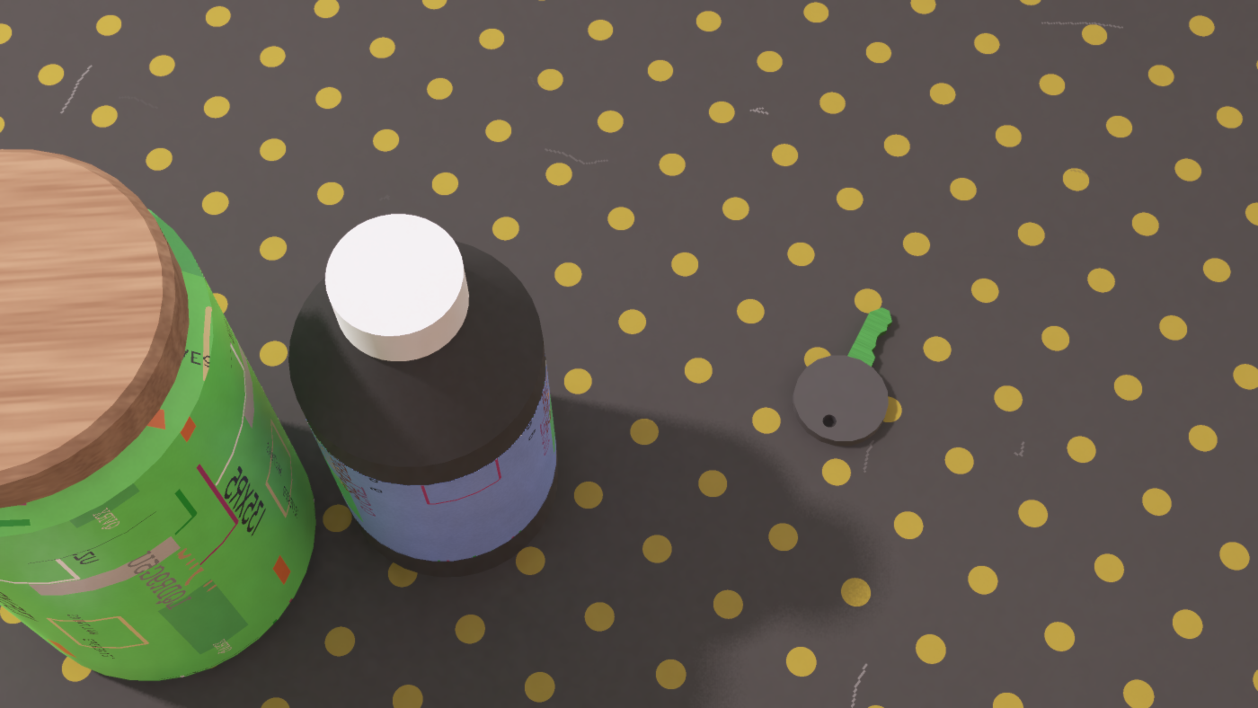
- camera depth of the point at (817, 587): 446 millimetres.
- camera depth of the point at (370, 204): 498 millimetres.
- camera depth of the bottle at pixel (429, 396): 360 millimetres.
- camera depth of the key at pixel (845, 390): 467 millimetres.
